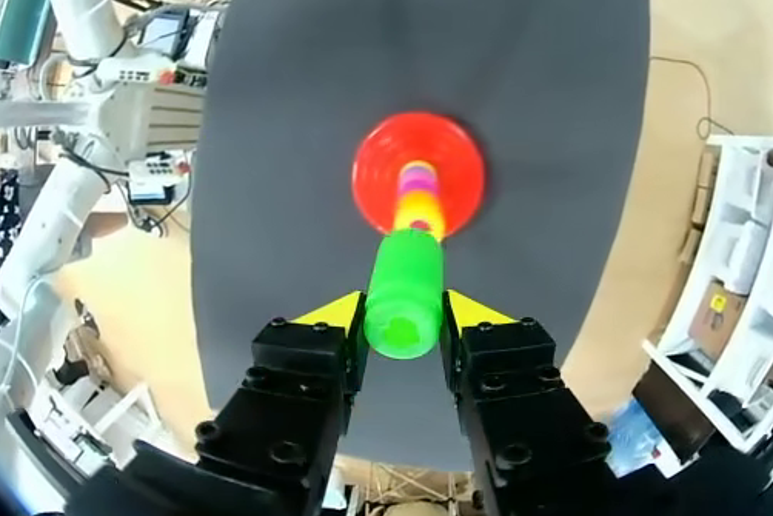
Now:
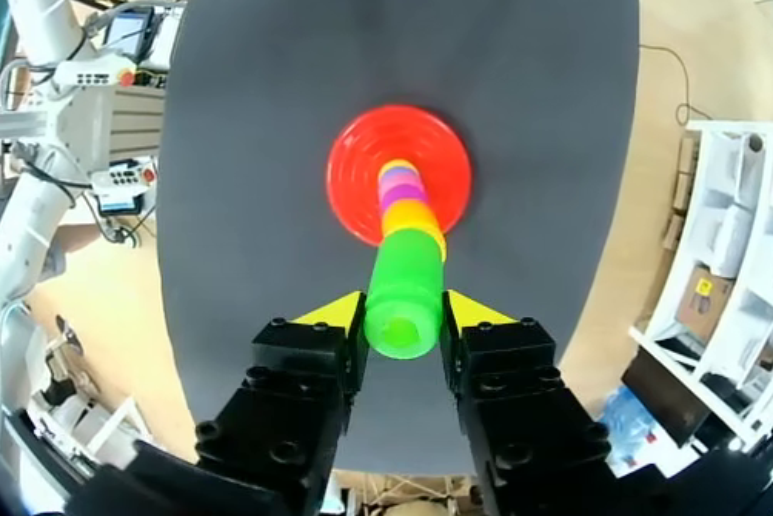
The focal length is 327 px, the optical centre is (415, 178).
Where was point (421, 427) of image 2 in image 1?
[426, 420]
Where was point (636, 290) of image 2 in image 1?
[651, 303]
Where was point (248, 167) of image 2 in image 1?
[280, 164]
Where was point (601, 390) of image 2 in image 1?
[610, 402]
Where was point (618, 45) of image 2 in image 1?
[628, 59]
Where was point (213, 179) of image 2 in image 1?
[246, 174]
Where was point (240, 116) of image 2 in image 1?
[274, 118]
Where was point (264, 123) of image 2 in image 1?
[296, 125]
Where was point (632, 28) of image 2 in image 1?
[642, 43]
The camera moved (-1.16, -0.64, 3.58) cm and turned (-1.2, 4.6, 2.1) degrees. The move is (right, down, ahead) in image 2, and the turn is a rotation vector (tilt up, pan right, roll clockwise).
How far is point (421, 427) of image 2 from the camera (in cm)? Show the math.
In image 1: (426, 420)
Lens distortion: too large to triangulate
Estimated depth ~ 46.1 cm
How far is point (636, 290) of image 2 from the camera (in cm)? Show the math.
In image 1: (651, 303)
Lens distortion: too large to triangulate
Estimated depth ~ 127.4 cm
